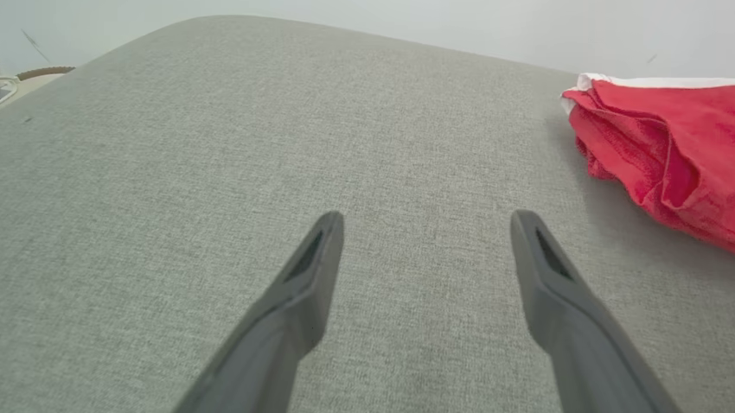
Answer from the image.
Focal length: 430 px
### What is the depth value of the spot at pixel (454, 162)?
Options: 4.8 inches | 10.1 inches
10.1 inches

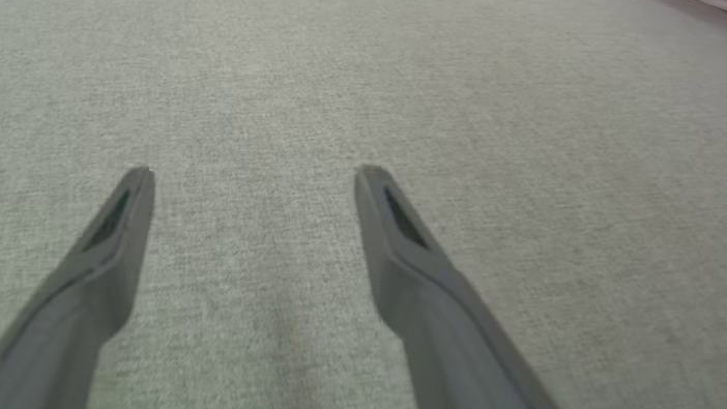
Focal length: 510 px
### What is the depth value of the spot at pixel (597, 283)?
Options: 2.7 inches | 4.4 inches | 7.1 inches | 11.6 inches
7.1 inches

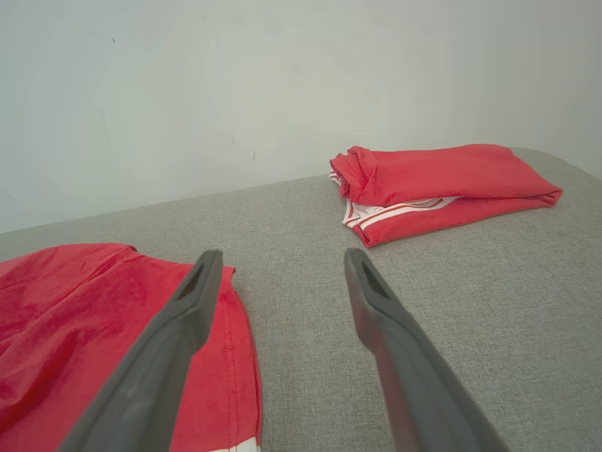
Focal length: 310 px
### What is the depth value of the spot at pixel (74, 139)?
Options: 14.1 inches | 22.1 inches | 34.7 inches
22.1 inches

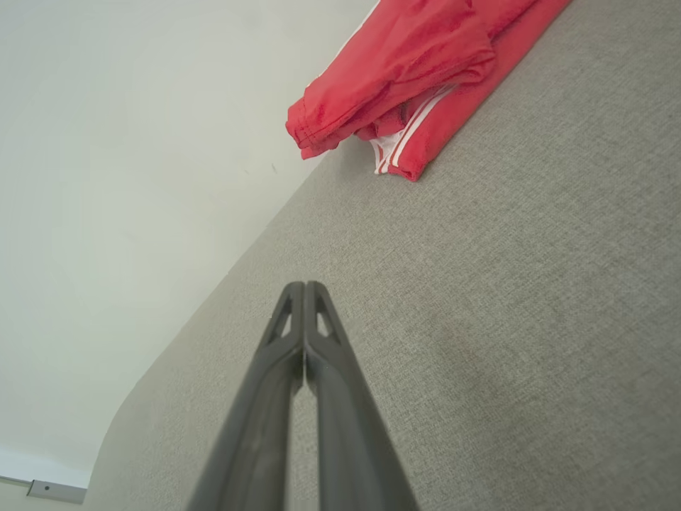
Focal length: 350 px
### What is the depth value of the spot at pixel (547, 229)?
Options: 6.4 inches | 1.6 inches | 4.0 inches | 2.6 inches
6.4 inches

